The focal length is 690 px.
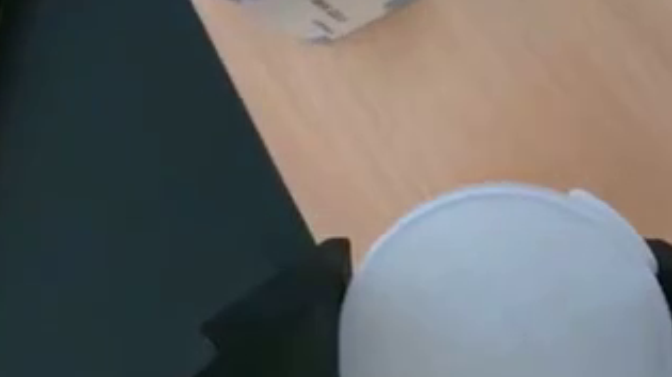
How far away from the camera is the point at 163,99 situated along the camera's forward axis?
365 millimetres

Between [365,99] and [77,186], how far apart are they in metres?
0.250

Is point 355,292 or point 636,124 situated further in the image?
point 636,124

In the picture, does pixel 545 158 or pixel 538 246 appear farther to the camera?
pixel 545 158

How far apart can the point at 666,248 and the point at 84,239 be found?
339mm

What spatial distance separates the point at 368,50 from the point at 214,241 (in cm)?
20.4

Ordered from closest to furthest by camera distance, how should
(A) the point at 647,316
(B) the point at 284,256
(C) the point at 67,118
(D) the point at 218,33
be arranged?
(A) the point at 647,316 → (D) the point at 218,33 → (B) the point at 284,256 → (C) the point at 67,118

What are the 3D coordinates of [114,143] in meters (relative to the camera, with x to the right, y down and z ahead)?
(-0.112, -0.024, 0.375)

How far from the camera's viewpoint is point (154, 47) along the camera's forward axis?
0.365m

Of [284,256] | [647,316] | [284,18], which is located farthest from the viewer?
[284,256]

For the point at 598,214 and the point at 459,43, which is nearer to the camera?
the point at 598,214

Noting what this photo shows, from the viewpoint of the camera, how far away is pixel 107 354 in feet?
1.249

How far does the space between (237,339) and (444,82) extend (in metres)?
0.113

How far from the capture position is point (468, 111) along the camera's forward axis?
170 millimetres

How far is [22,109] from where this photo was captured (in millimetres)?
392

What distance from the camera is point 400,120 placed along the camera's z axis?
175 millimetres

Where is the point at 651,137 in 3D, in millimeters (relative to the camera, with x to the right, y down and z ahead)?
(75, -12, 156)

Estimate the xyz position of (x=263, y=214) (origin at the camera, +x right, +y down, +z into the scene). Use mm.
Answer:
(-34, 12, 351)

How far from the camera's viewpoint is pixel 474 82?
0.554ft

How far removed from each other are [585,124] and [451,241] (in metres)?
0.084

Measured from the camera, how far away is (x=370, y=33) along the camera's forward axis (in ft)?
0.581

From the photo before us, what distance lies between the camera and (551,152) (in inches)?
6.44

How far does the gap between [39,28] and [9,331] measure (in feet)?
0.529
